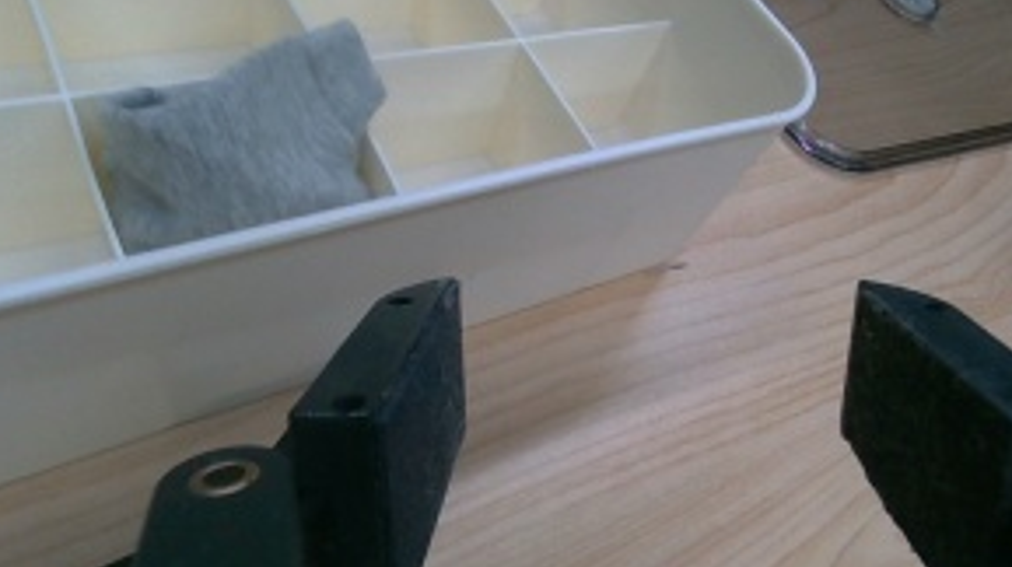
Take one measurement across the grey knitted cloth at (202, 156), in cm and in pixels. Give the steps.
Actual size ≈ 5.9 cm
Edges: (106, 187), (380, 101)
Size in the image = √((380 - 106)² + (187 - 101)²) = 287 px
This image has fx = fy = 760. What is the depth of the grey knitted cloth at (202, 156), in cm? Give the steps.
Depth = focal length · actual size / size in the image = 760 · 5.9 / 287 = 15.6 cm
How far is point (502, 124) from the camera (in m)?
0.237
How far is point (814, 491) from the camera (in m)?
0.227
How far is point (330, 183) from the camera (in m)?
0.171
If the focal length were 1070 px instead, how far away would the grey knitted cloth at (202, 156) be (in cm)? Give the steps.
Depth = focal length · actual size / size in the image = 1070 · 5.9 / 287 = 22.0 cm
